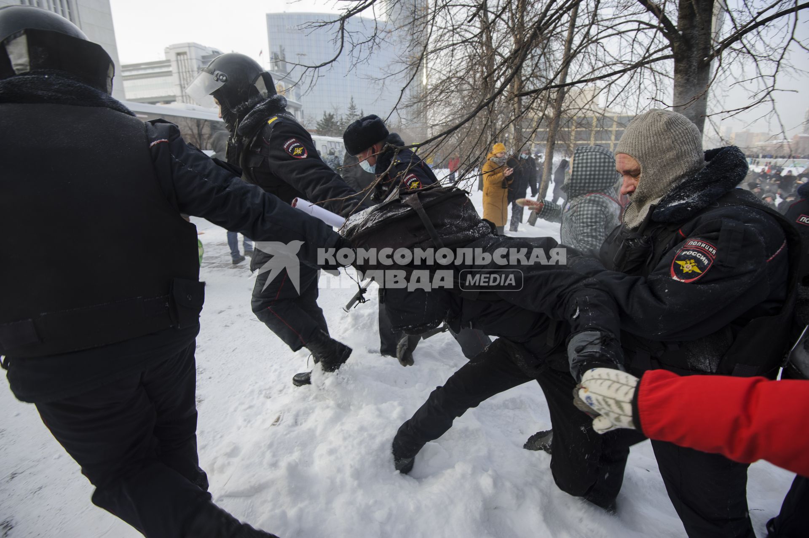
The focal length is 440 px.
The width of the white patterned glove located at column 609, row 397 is 12.2 cm.
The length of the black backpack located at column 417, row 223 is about 38.1 cm.
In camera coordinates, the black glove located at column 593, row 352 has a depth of 91.7 cm.
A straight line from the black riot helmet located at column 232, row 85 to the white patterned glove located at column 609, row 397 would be 178.5 cm long.
